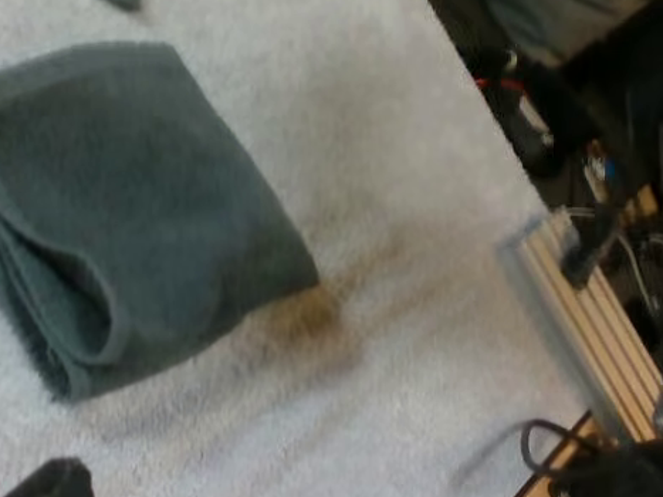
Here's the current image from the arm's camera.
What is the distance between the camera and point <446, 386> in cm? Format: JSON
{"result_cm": 50.5}
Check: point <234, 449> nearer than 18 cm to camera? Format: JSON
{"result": false}
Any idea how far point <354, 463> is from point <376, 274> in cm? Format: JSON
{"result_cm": 11.7}
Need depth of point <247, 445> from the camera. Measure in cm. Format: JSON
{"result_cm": 39.6}
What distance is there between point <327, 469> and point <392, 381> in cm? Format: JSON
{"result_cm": 7.4}
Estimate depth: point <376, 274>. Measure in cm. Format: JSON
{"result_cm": 50.3}
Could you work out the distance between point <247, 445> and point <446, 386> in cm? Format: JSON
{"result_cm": 15.2}
